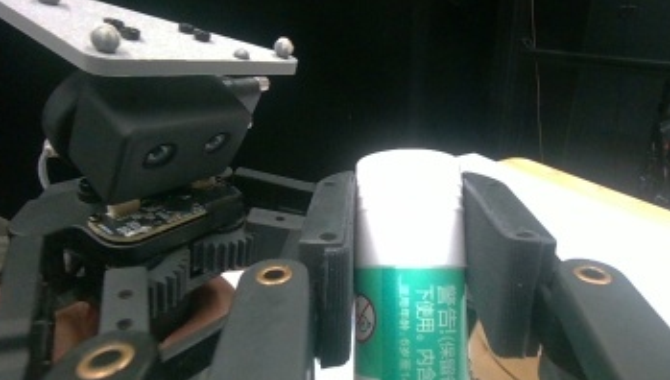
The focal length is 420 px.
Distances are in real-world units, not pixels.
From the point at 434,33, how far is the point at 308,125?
1.636 feet

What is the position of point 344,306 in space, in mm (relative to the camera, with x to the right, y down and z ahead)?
(2, 20, 71)

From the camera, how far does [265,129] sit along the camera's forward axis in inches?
44.37

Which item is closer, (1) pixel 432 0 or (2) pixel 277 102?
(2) pixel 277 102

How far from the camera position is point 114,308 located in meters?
0.107

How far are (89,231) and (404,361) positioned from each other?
0.099 metres

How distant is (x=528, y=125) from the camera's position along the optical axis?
4.671ft

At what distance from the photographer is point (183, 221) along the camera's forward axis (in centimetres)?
14.0

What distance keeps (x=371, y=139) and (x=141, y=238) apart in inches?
46.32

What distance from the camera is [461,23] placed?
129.1 cm

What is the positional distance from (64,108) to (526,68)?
147.9 centimetres

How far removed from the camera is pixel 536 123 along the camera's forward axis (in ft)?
4.631

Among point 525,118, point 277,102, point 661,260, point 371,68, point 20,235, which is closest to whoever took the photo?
point 20,235

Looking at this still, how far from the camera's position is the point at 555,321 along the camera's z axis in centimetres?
6.6

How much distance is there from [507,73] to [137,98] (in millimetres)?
1426

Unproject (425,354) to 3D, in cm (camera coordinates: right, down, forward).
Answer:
(1.8, 3.3, 8.2)

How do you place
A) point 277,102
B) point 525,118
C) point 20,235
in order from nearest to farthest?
point 20,235 → point 277,102 → point 525,118

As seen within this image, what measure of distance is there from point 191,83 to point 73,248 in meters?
0.062

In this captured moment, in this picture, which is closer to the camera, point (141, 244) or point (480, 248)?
point (480, 248)

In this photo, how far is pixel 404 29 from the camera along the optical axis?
1.215 metres

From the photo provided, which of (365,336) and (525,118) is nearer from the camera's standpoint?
(365,336)

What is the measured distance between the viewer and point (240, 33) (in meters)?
1.028

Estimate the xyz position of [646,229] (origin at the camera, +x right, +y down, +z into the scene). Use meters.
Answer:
(0.317, 0.040, 0.402)
